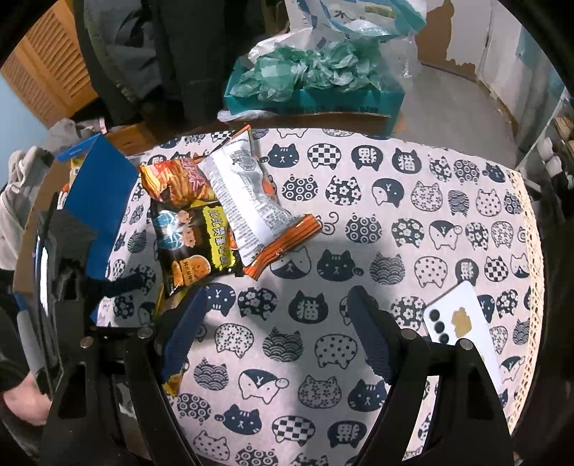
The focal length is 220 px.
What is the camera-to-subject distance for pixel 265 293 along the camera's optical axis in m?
0.23

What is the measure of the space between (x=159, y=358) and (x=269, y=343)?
0.16 metres

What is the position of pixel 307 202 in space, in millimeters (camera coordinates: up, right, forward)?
(34, 34, 252)

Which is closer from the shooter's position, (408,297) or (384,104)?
(408,297)

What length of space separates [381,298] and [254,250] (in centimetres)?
13.8

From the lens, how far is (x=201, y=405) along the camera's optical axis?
17.2cm

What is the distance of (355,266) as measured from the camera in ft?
0.72

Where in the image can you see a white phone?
(463, 315)

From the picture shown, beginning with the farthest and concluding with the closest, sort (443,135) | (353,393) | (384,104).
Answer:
(443,135)
(384,104)
(353,393)

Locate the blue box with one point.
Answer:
[103, 200]

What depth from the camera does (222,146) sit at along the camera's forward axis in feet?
0.77

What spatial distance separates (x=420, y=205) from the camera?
22.0cm

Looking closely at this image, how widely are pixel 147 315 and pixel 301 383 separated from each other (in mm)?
191

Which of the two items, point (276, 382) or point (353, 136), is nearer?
point (276, 382)

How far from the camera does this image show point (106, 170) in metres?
0.25

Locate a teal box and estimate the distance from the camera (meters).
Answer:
(312, 99), 0.347 meters

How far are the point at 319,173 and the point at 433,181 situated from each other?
0.15 m

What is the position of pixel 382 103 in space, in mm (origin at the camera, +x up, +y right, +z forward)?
(245, 199, 334)

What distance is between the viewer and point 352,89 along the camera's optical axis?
29.1 centimetres

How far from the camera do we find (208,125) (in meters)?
0.42
